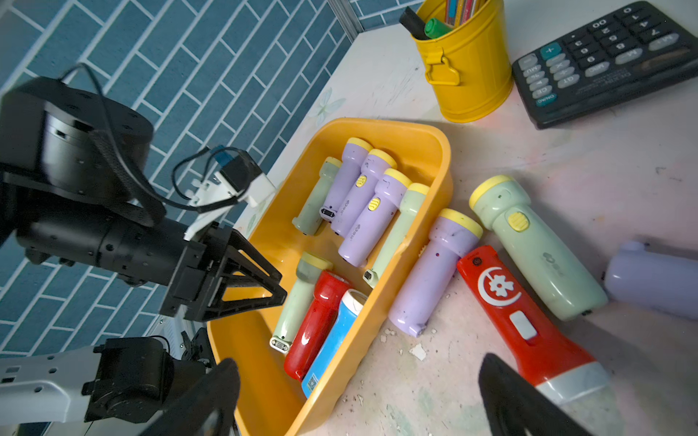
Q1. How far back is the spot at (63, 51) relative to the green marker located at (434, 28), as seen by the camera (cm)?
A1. 15

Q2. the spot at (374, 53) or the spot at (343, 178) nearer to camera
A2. spot at (343, 178)

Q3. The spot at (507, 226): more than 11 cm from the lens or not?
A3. Yes

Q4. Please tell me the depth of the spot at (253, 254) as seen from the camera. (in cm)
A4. 26

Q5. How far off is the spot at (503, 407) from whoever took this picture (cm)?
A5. 8

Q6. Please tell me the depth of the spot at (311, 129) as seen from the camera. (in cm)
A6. 57

